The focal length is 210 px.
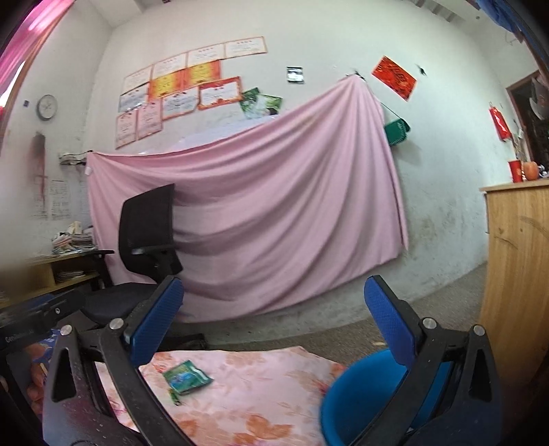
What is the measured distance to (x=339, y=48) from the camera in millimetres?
1075

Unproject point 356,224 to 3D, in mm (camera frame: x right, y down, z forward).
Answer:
(433, 31, 1007)

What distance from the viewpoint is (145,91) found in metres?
1.086

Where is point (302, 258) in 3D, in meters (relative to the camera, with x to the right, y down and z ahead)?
(0.154, 0.195, 1.017)

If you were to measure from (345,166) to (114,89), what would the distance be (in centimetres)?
181.5

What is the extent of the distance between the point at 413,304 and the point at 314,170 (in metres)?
1.055

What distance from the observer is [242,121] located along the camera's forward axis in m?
1.080

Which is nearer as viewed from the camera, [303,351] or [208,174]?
[303,351]

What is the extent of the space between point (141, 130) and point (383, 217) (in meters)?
1.540

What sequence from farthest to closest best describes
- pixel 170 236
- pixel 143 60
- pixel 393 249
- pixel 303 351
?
pixel 143 60, pixel 393 249, pixel 170 236, pixel 303 351

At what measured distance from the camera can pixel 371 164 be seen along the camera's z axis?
1.011m

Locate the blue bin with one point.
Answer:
[363, 398]

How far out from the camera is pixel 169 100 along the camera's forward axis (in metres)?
1.084

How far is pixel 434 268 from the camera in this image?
1.081m

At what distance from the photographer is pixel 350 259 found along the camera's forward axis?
1007mm

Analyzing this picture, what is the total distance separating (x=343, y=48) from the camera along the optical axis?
107.4cm

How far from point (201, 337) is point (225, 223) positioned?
0.710 meters

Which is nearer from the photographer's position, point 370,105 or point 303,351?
point 303,351
